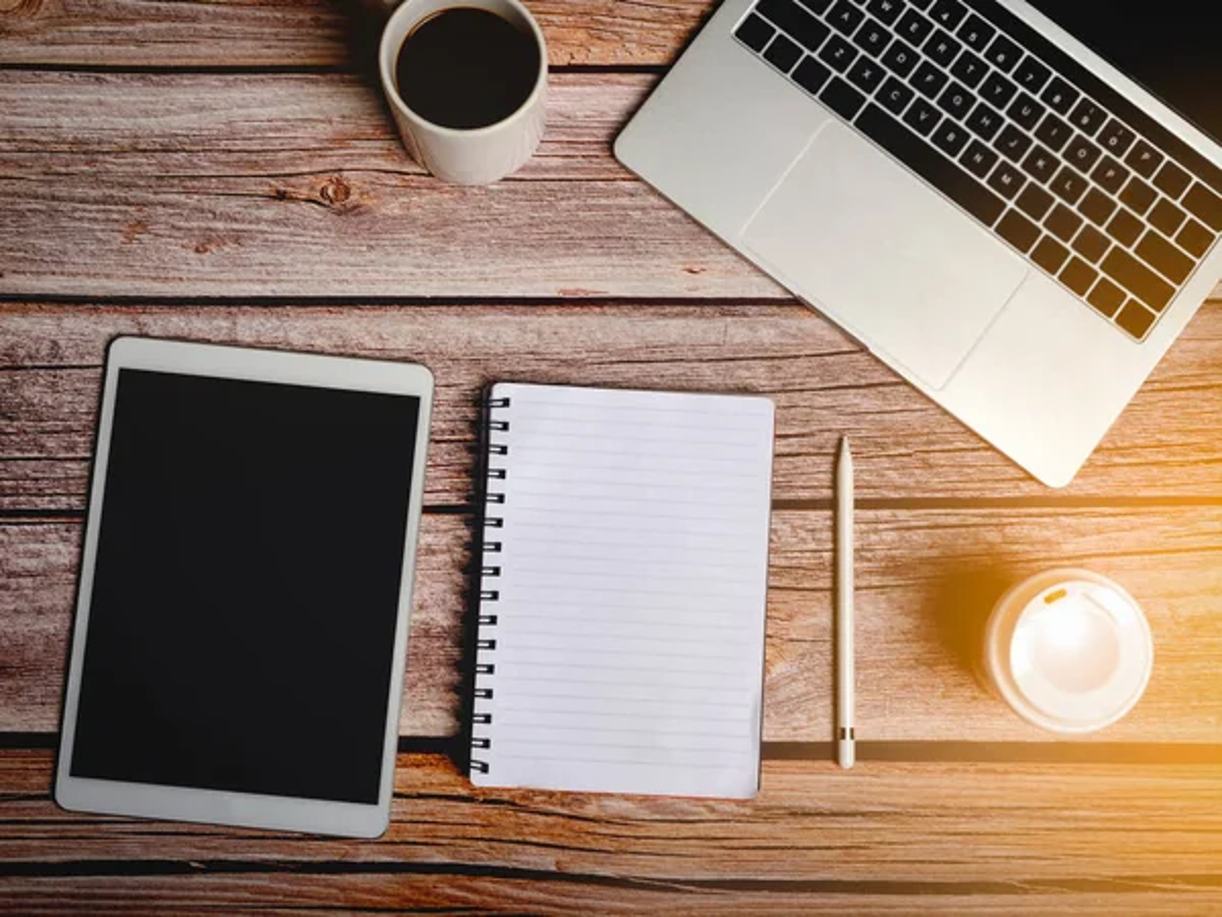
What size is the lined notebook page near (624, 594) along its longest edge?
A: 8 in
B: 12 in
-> A
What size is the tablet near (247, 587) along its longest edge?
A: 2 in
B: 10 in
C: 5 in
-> B
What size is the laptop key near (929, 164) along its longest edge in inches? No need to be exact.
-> 4 in
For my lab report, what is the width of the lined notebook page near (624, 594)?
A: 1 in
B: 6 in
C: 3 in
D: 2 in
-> B
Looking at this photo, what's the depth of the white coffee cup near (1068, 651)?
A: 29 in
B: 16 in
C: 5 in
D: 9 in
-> A
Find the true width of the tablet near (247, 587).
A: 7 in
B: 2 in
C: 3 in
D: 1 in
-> A
